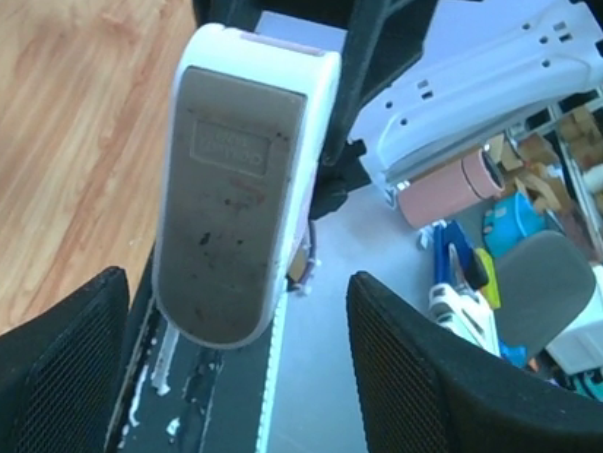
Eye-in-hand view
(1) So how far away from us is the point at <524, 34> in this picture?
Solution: approx. 48.3 centimetres
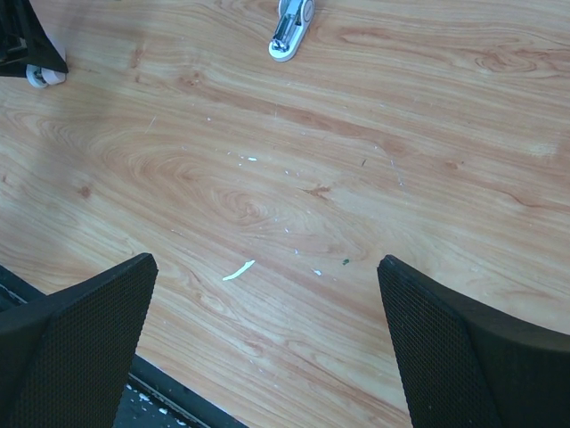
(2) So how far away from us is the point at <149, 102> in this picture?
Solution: approx. 42.4 centimetres
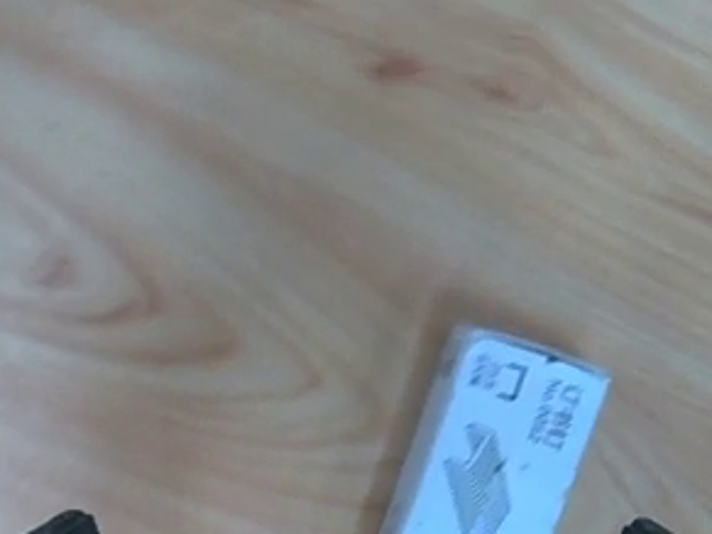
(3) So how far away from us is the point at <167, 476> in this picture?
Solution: approx. 21.4 centimetres
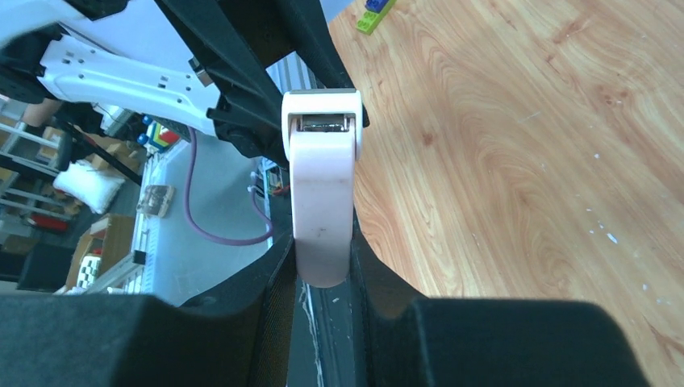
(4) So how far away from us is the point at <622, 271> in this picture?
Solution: approx. 25.2 centimetres
